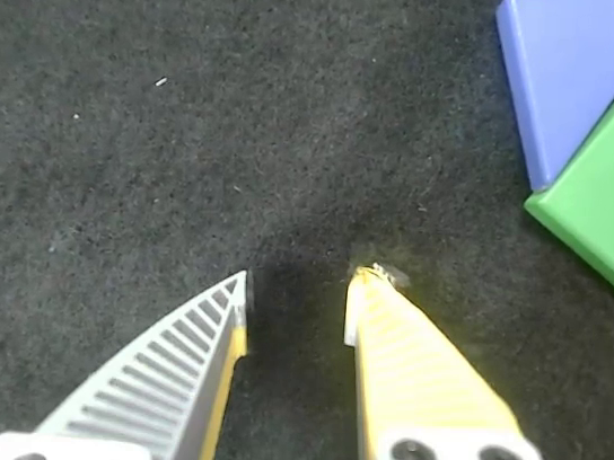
Prompt: How far does the camera sit from the purple triangle at (570,71)? Report lengths in inches. Return JSON.
Response: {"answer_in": 4.9}

Prompt: What's the distance to the spot at (32,164) from the camera position? Report lengths in inches. Return JSON.
Response: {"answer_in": 5.1}

Prompt: In this picture, how far from the camera is the spot at (60,40)? Report lengths in inches. Return JSON.
Response: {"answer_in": 5.1}

Prompt: What's the distance from my viewpoint to the spot at (20,6)? Report lengths in inches. Return JSON.
Response: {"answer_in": 5.1}

Prompt: Say the depth of the spot at (19,58). Report lengths in inches. Return JSON.
Response: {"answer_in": 5.1}

Prompt: Depth estimate for the spot at (445,70), please. Report lengths in inches. Return JSON.
Response: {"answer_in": 5.1}

